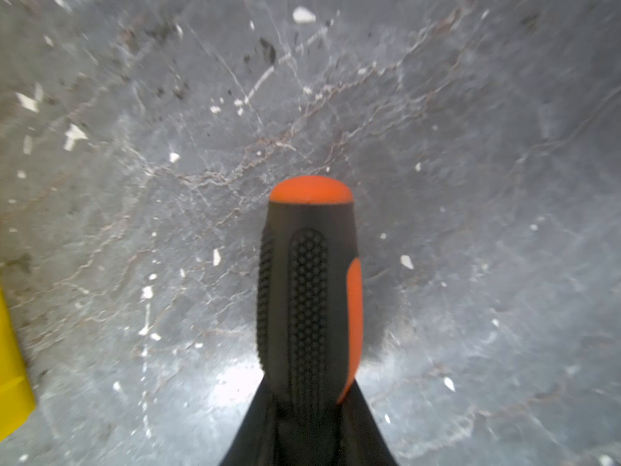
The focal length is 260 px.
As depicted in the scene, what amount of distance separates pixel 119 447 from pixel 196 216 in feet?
0.390

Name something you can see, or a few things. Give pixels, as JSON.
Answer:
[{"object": "screwdriver", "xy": [306, 282]}]

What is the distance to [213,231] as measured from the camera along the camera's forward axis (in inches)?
4.69

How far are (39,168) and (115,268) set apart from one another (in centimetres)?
5.4

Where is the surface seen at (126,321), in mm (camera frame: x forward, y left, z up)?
(127, 88, -39)

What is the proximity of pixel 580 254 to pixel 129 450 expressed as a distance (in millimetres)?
230

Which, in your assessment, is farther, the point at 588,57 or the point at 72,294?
the point at 72,294

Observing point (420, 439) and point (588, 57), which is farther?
point (420, 439)

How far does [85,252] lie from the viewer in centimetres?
12.4

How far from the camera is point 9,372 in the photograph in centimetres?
12.5

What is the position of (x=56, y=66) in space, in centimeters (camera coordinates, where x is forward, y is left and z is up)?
(11.5, 11.1, 6.8)

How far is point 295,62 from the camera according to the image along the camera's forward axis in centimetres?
10.9

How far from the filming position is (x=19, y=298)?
0.422 feet

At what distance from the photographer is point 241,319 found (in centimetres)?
12.3

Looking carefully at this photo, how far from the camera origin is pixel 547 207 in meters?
0.108

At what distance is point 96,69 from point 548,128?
193mm

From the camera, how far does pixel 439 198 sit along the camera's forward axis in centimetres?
11.1
